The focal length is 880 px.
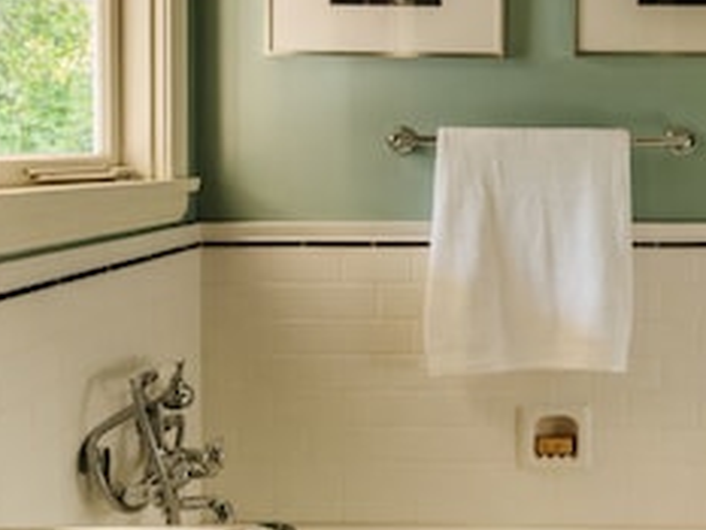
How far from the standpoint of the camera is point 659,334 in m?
1.76

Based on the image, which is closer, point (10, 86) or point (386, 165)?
point (10, 86)

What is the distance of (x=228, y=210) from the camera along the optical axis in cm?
196

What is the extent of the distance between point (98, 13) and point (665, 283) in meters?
1.21

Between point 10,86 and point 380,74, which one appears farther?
point 380,74

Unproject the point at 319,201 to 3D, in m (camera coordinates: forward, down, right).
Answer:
(1.91, -0.14, -0.06)

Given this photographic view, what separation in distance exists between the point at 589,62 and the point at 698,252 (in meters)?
0.46

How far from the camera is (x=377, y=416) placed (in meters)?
1.92

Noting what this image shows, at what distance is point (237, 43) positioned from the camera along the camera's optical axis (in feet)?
6.29

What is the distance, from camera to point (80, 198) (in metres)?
1.49

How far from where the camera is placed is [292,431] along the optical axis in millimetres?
1966

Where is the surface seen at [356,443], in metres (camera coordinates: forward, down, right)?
(1.93, 0.37, 0.02)

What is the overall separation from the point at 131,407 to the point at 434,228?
23.5 inches

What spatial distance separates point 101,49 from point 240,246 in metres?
0.47

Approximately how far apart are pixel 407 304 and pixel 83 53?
772 mm

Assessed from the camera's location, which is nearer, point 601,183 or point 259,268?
point 601,183

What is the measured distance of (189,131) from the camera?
192 cm

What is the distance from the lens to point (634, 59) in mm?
1718

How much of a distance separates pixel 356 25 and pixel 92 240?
0.66 m

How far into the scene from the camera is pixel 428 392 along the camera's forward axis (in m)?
1.89

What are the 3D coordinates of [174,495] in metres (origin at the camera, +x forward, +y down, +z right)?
(1.66, 0.38, -0.28)
